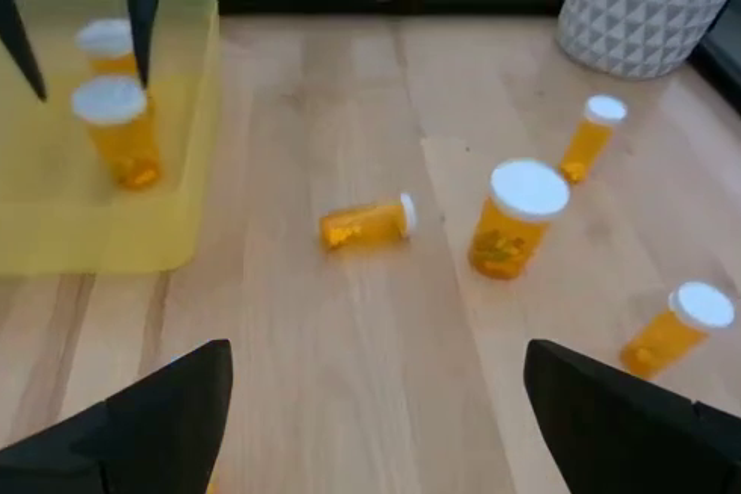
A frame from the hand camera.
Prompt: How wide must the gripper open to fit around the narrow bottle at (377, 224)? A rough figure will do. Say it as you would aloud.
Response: three centimetres

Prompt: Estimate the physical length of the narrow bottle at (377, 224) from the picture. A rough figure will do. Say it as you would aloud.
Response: six centimetres

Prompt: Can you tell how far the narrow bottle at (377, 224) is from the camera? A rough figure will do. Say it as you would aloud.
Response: thirty-three centimetres

